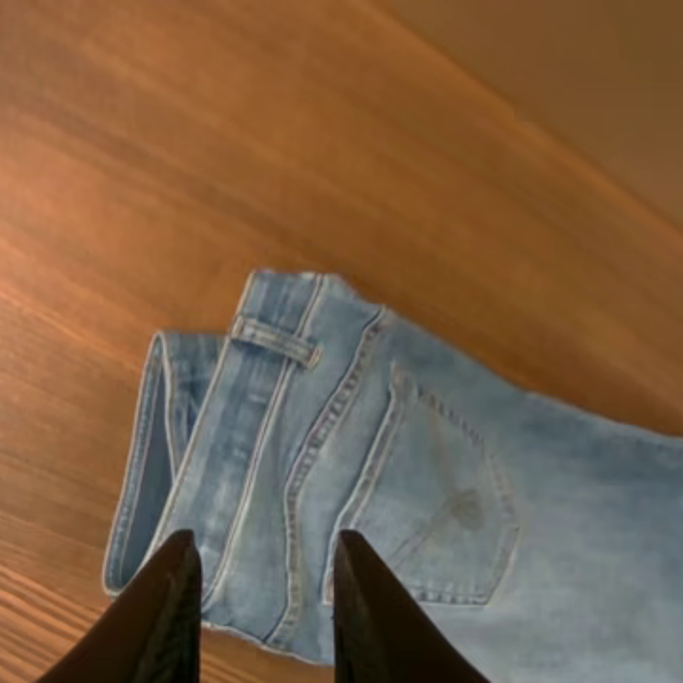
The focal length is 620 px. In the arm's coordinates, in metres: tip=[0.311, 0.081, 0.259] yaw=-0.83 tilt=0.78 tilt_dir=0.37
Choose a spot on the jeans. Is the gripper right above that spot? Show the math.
Jeans: pixel (609, 551)
Spot straight below the gripper: (103, 518)
Gap right in the image ≈ 0.361 m
Gap up in the image ≈ -0.022 m
Image right, in the arm's axes = (cos(yaw), sin(yaw)) = (cos(-0.83), sin(-0.83)) = (0.675, -0.738)
Image up, in the arm's axes = (-sin(yaw), cos(yaw)) = (0.738, 0.675)
Move = gap right × image right + gap up × image up = 0.361 × (0.675, -0.738) + (-0.022) × (0.738, 0.675) = (0.227, -0.281) m
Target = tip + move = (0.311, 0.081) + (0.227, -0.281) = (0.538, -0.200) m
Length of the move = √(0.227² + (-0.281)²) = 0.361 m
Lined up (within 0.02 m)? 0.361 ≥ 0.02, so no
